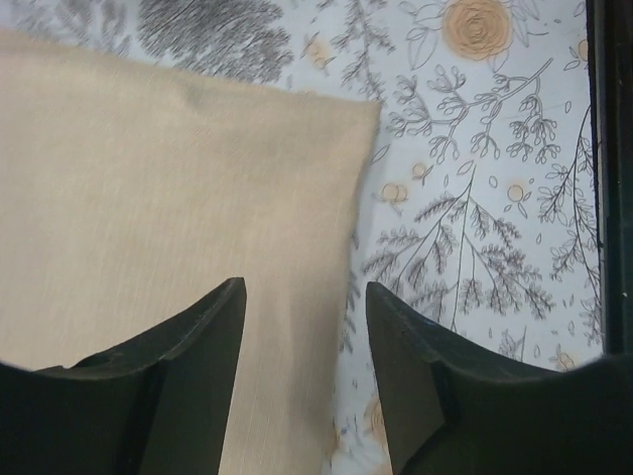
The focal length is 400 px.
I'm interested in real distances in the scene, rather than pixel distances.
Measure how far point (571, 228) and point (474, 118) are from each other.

approximately 3.2 inches

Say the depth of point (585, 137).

approximately 8.8 inches

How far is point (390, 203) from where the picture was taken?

approximately 8.5 inches

